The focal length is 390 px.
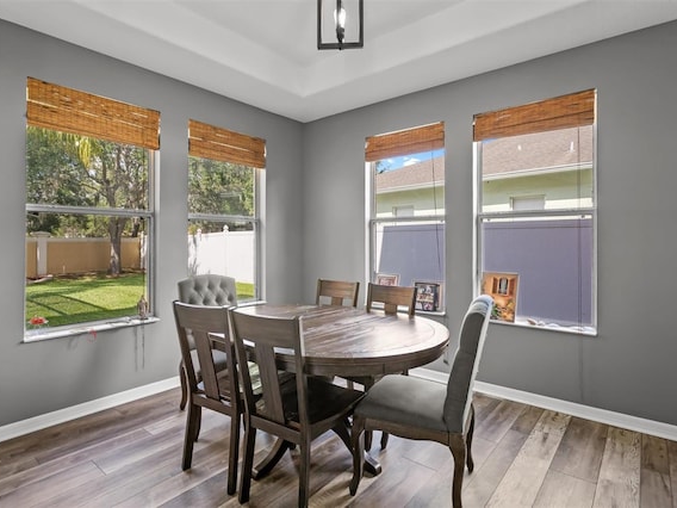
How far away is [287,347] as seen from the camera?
171 centimetres

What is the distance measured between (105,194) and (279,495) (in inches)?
101

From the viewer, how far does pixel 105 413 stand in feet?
9.62

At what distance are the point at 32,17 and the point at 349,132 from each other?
271 cm

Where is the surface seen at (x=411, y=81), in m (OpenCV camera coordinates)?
(0.65, -1.53, 3.47)

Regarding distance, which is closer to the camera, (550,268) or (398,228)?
(550,268)

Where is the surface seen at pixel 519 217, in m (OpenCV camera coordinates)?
(1.49, -0.30, 3.20)

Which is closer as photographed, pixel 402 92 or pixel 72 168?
pixel 72 168

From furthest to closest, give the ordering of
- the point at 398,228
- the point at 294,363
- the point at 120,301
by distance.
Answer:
the point at 398,228
the point at 120,301
the point at 294,363

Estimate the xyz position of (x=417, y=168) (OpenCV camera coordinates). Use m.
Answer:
(0.78, -0.84, 3.82)

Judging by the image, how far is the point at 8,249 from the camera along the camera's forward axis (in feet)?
8.54

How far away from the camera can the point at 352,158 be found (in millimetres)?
4233

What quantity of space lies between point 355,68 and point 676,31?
2.26m

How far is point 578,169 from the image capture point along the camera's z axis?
9.67 ft

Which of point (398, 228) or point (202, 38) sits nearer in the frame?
point (202, 38)

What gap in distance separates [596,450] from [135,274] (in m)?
3.58

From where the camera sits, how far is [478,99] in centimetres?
334

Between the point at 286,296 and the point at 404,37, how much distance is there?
2860mm

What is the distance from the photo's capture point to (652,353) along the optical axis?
259 cm

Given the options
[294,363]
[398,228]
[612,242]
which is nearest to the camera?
[294,363]

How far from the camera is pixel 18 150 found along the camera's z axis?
8.65 feet

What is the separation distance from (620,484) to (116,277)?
3654mm

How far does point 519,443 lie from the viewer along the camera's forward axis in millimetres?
2463
